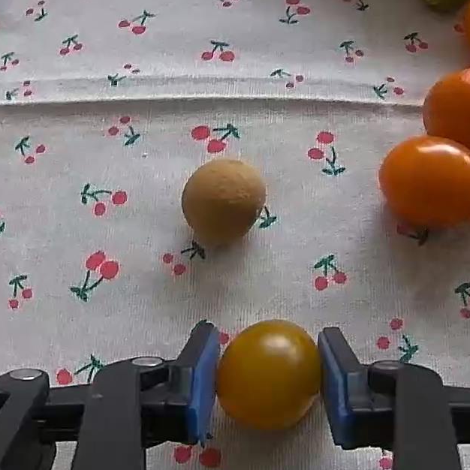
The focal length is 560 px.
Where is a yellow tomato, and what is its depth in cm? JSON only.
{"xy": [267, 373], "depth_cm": 12.7}
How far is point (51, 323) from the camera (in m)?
0.170
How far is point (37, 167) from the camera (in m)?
0.199
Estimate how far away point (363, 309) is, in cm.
17.3
